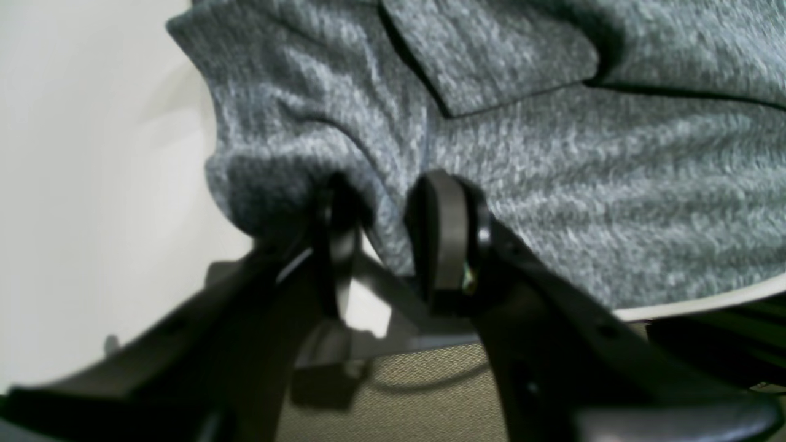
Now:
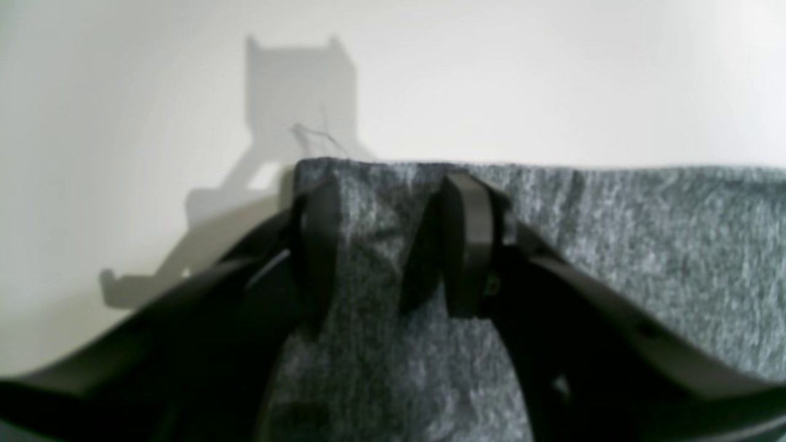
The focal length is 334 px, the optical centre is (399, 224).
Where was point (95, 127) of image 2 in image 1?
out of view
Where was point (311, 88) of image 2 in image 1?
out of view
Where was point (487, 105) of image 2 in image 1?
out of view
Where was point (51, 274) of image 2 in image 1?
out of view
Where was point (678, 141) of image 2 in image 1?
out of view
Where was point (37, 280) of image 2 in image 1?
out of view
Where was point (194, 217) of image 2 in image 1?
out of view
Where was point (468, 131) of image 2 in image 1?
out of view
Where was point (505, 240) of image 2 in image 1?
on the gripper
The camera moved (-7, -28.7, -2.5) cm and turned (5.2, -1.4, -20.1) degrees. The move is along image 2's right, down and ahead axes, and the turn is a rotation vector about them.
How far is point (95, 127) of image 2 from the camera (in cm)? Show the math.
Match in image 1: out of view, so can't triangulate
Depth by eye ≈ 12.7 cm
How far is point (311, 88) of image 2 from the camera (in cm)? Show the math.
Match in image 1: out of view, so can't triangulate
Depth by eye ≈ 12.1 cm
